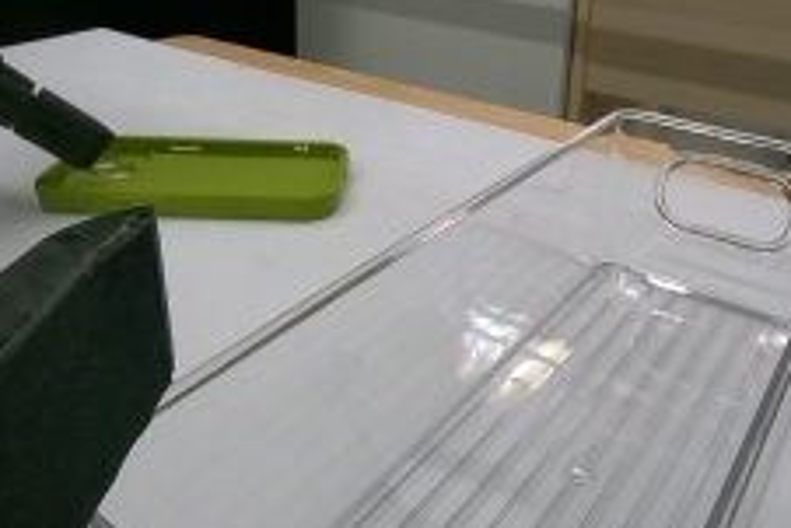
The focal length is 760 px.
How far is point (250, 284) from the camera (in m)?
0.32
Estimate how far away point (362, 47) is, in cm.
183.6
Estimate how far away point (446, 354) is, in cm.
23.9
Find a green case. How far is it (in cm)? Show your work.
Location: (204, 180)
Endpoints: (43, 174), (341, 181)
Size in the image = sqrt((341 - 43)**2 + (181 - 174)**2) = 298 px
Physical size ~ 15.1 cm
Distance = focal length * physical size / size in the image = 760 * 15.1 / 298 = 38.5 cm
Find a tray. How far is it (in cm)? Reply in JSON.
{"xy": [470, 442], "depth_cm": 23.4}
